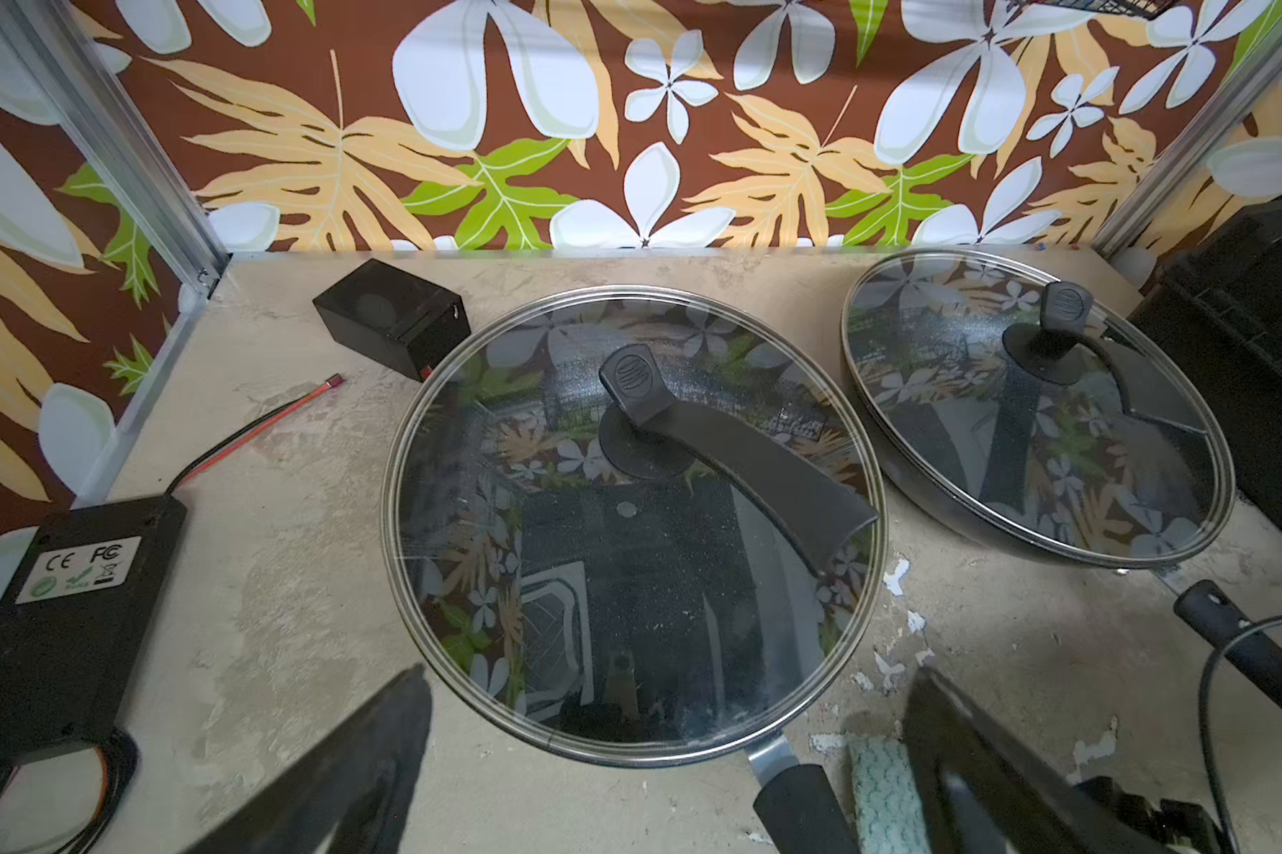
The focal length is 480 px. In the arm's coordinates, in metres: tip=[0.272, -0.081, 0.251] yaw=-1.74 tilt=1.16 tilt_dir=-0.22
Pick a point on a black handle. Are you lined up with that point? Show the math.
Black handle: at (815, 511)
Spot straight below the gripper: (620, 797)
Offset right in the picture ≈ 0.067 m
Offset up in the picture ≈ 0.078 m
Picture right, in the arm's axes = (cos(yaw), sin(yaw)) = (cos(-1.74), sin(-1.74)) = (-0.168, -0.986)
Picture up, in the arm's axes = (-sin(yaw), cos(yaw)) = (0.986, -0.168)
Move = offset right × picture right + offset up × picture up = 0.067 × (-0.168, -0.986) + 0.078 × (0.986, -0.168) = (0.066, -0.079) m
Target = tip + move = (0.272, -0.081) + (0.066, -0.079) = (0.338, -0.160) m
Distance to move = √(0.066² + (-0.079)²) = 0.103 m
Lined up (within 0.02 m)? 0.103 ≥ 0.02, so no
